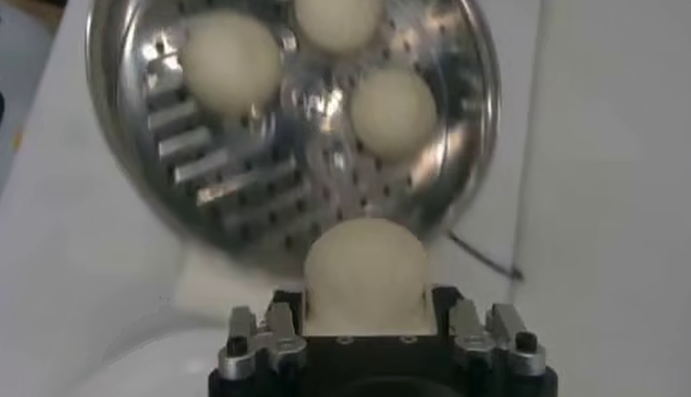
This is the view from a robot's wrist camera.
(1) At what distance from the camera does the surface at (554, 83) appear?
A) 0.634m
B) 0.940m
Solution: A
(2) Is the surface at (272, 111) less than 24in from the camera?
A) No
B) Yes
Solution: B
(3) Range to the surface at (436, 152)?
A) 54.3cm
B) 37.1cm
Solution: B
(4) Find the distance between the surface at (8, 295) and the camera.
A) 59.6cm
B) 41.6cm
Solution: B
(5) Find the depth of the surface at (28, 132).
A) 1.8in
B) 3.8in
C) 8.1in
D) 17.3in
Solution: D
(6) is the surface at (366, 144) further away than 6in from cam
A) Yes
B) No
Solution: A
